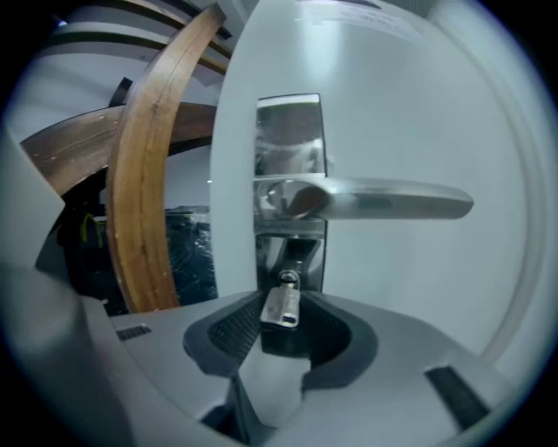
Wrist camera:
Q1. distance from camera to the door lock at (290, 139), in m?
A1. Around 0.101 m.

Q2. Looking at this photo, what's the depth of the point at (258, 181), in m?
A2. 0.112 m, roughly.

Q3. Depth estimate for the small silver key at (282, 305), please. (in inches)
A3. Depth: 3.7 in.

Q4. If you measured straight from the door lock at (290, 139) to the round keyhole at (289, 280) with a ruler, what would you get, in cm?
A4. About 12.6 cm, straight-line.

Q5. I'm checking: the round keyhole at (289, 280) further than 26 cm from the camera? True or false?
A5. False

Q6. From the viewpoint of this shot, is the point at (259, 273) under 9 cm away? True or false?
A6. False

